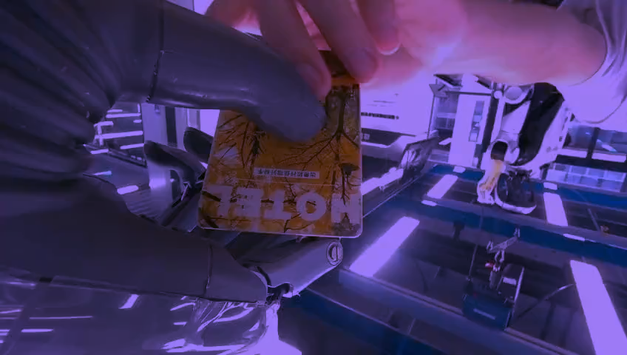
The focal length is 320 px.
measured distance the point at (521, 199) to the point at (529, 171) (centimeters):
19
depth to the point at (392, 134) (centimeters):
637
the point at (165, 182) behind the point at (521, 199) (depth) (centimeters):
179
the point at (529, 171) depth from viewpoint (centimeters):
172
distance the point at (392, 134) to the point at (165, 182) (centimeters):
437
